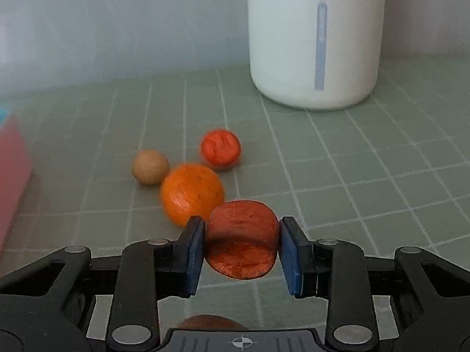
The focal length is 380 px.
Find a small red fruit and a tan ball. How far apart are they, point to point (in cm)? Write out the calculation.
Small red fruit: at (220, 148), depth ≈ 26.8 cm
Tan ball: at (151, 167), depth ≈ 25.4 cm
Offset in the image plane ≈ 4.9 cm
Depth offset = 26.8 − 25.4 = 1.4 cm
Total distance = √(offset in the image plane² + depth offset²) = √(4.9² + 1.4²) = 5.1 cm
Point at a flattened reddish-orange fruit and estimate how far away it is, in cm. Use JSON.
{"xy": [243, 243], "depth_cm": 12.9}
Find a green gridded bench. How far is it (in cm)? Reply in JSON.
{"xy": [445, 190], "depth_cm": 24.1}
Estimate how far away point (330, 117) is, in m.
0.329
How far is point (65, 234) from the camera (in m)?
0.224
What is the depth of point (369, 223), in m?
0.223
